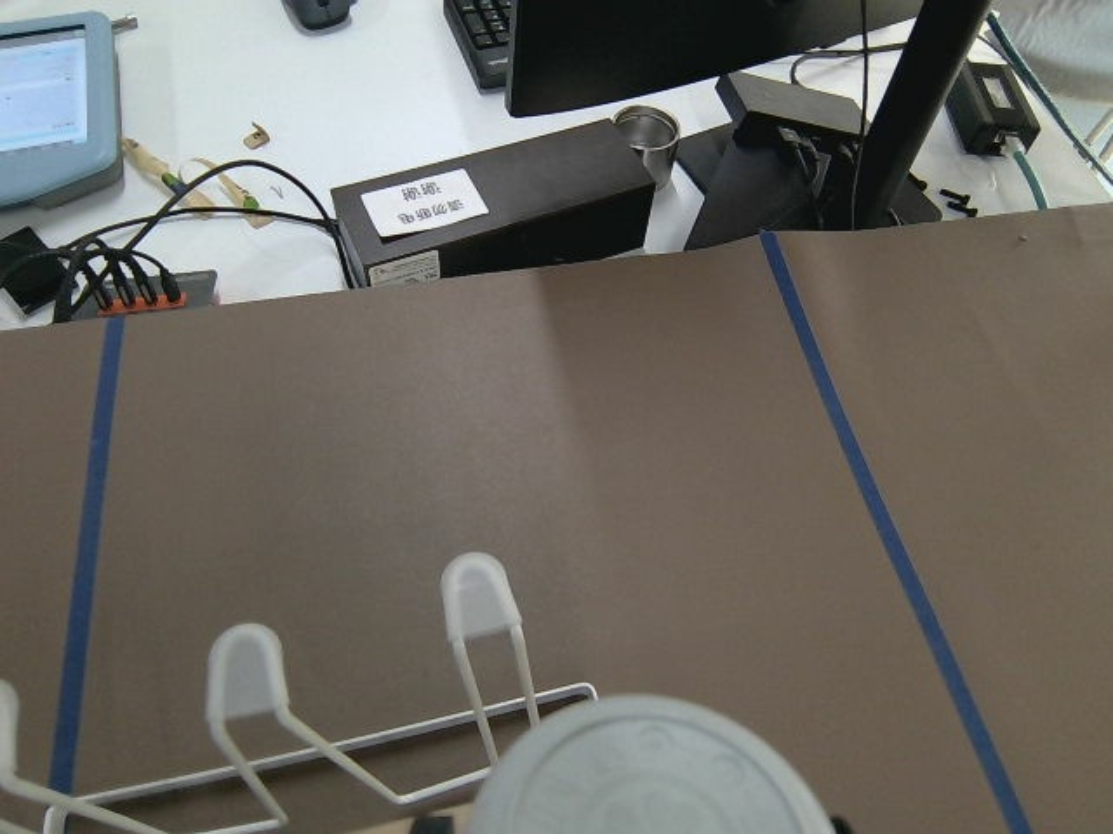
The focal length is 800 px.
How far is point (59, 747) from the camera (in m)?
0.343
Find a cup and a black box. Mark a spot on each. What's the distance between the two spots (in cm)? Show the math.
Cup: pixel (651, 131), depth: about 65.9 cm
Black box: pixel (566, 195), depth: about 58.8 cm
Difference in the image plane: about 10.1 cm
Depth difference = 65.9 - 58.8 = 7.1 cm
Total distance = sqrt(difference in the image plane^2 + depth difference^2) = sqrt(10.1^2 + 7.1^2) = 12.3 cm
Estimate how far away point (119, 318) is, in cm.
46.4
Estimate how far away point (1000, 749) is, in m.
0.366
